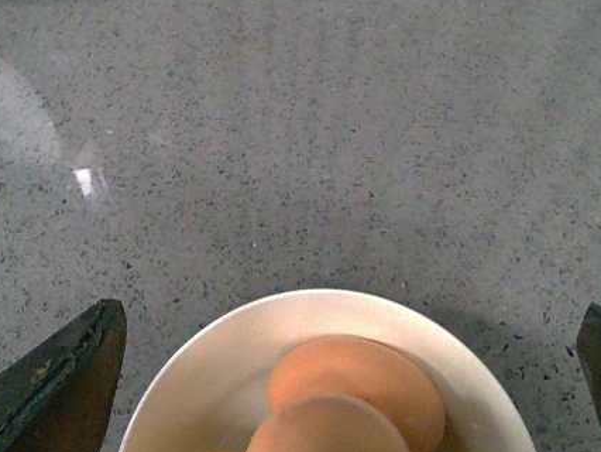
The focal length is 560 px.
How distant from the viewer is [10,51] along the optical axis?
32.0cm

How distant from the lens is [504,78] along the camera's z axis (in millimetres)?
330

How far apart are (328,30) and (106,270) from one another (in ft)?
0.673

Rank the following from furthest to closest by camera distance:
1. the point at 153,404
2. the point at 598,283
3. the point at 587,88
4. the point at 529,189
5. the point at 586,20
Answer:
the point at 586,20, the point at 587,88, the point at 529,189, the point at 598,283, the point at 153,404

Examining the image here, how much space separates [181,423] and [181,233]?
101 mm

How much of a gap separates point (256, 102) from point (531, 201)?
151 mm

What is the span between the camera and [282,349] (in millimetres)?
186

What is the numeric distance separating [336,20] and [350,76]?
0.057 meters

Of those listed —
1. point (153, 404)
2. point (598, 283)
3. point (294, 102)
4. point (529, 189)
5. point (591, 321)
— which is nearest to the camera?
point (591, 321)

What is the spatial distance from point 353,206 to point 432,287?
0.173 ft

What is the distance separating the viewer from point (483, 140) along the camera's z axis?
29.7 cm

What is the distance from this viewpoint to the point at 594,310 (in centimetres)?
10.1

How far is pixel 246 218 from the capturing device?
0.849 feet

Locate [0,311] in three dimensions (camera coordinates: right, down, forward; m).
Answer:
(-0.121, 0.034, 0.227)

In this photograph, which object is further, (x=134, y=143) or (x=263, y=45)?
(x=263, y=45)

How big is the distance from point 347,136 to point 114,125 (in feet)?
0.401

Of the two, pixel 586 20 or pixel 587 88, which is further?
pixel 586 20

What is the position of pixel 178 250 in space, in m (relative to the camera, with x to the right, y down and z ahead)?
(-0.054, 0.011, 0.247)

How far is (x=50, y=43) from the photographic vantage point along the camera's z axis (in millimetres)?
328

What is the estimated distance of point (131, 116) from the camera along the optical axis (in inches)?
11.62

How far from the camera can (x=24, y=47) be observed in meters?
0.324

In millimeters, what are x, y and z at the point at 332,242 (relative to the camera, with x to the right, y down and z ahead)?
(14, 7, 253)

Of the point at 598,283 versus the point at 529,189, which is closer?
the point at 598,283
